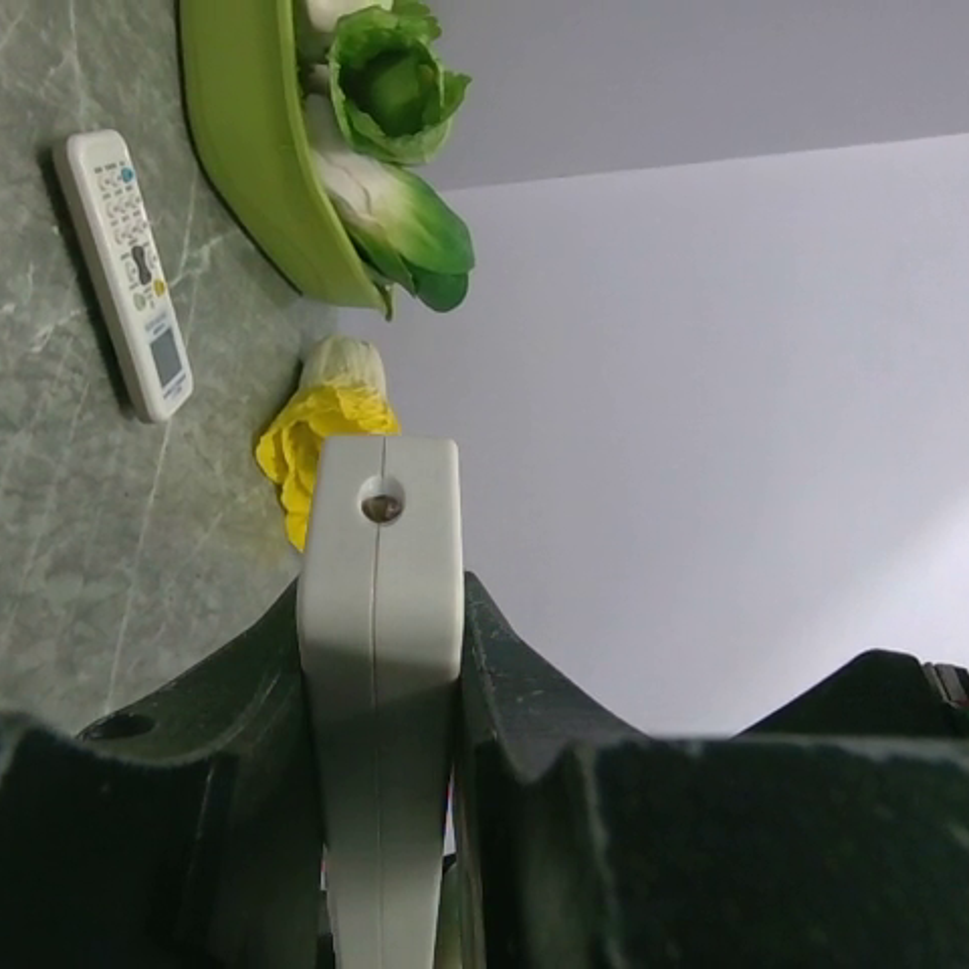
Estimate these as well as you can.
<question>How long is it, the slim white remote control? Report lengths in cm. A rough figure will do. Tell me briefly.</question>
<answer>Maybe 13 centimeters.</answer>
<question>what depth is the slim white remote control at
Report lengths in cm. A rough figure will do. Tell me briefly.</question>
<answer>Estimated at 34 centimeters.</answer>
